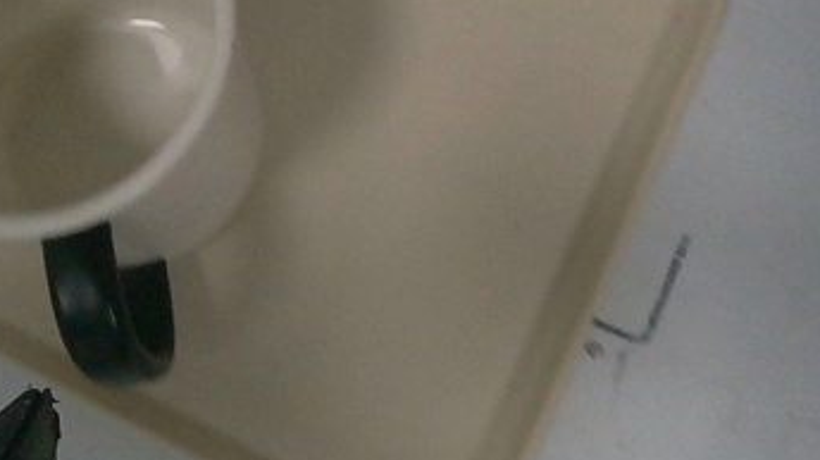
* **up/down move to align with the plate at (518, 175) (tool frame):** down: 7.6cm
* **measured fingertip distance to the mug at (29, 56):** 23.3cm
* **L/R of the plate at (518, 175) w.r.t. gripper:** right
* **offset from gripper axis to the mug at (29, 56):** left: 10.3cm; down: 4.6cm
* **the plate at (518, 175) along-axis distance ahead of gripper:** 18.1cm
